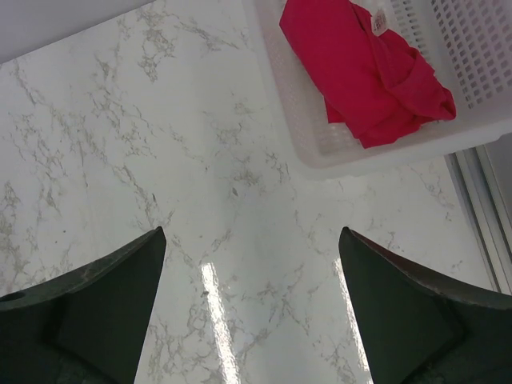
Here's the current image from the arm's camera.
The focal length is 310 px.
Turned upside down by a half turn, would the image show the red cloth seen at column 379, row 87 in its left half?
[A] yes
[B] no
A
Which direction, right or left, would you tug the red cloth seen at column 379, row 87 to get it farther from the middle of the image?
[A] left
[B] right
B
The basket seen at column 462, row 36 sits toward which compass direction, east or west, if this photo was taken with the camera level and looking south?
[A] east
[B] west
B
